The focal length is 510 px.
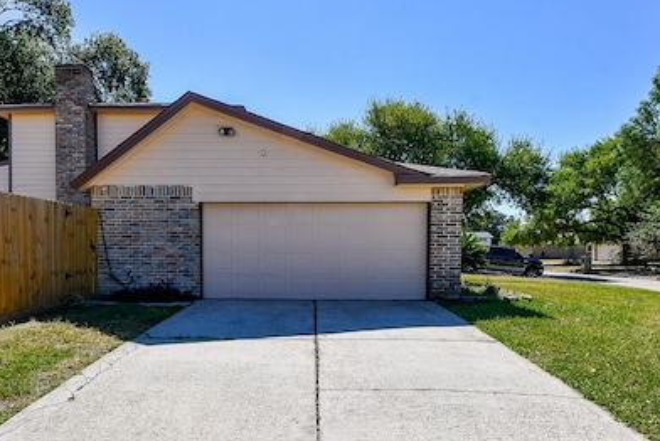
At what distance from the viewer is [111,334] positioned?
22.0 ft

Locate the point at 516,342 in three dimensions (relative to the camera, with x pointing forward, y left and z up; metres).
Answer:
(6.72, -2.42, -1.62)

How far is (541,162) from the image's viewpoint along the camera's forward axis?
3719 cm

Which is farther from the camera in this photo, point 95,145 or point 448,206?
point 95,145

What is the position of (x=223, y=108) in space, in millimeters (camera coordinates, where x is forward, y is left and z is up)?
(10375, 2192, 2237)

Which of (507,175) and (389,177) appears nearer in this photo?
(389,177)

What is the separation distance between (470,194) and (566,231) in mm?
8813

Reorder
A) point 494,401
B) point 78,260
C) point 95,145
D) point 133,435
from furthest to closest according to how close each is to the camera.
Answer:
point 95,145 > point 78,260 > point 494,401 > point 133,435

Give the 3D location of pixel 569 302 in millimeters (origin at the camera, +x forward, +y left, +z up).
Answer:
(11090, -5086, -1778)

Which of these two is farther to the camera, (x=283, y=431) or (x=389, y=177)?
(x=389, y=177)

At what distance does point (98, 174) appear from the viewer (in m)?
10.4

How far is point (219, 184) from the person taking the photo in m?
10.5

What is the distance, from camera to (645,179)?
85.6 feet

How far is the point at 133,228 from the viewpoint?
10499 millimetres

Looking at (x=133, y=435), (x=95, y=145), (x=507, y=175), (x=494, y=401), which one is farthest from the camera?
(x=507, y=175)

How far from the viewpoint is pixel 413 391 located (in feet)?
15.1

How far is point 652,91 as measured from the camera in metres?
24.8

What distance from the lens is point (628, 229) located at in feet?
117

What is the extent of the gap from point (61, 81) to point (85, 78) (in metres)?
0.63

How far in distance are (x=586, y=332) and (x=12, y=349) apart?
25.0ft

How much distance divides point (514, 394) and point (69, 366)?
4452 millimetres

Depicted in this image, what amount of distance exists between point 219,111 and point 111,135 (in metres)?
5.25

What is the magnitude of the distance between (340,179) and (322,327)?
3807 millimetres
